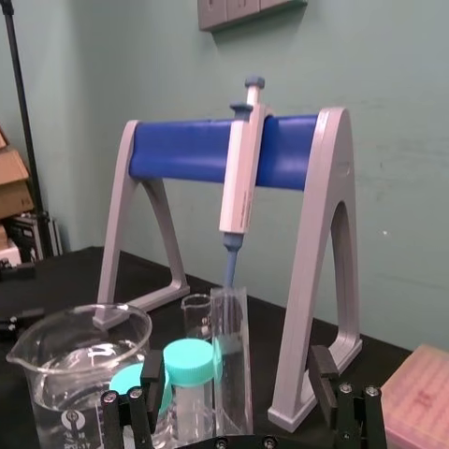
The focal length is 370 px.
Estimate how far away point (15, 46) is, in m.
1.016
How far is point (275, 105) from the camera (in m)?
0.797
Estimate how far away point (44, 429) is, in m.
0.246
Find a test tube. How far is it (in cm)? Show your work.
Position in the image: (227, 301)
Opposite edges: (214, 361), (248, 360)
Size in the image = √((248 − 214)² + (361 − 360)²) = 34 px
Real size ≈ 1.7 cm
Distance from the camera = focal length × real size ÷ size in the image = 370 × 1.7 ÷ 34 = 18.5 cm
